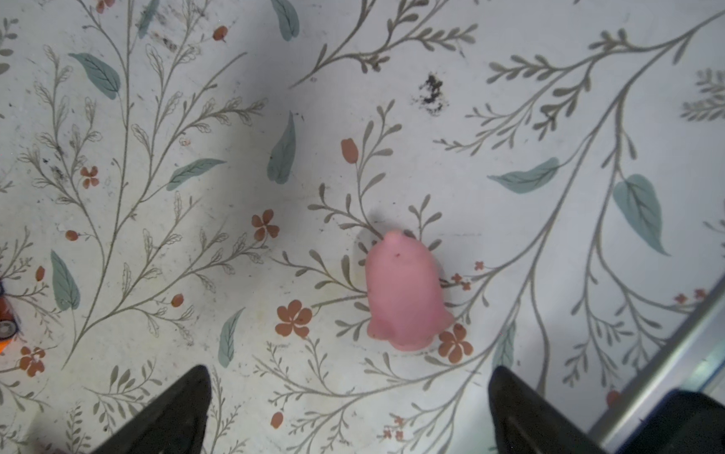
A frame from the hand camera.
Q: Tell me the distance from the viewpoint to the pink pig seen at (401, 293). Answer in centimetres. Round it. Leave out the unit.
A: 11
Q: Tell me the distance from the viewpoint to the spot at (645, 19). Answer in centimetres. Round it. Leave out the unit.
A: 12
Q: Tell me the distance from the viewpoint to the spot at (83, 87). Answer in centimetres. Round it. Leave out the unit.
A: 14
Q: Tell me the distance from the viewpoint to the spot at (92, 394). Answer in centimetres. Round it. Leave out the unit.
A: 16
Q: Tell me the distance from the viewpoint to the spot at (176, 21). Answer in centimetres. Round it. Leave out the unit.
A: 13
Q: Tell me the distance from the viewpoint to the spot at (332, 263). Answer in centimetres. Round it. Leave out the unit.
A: 14
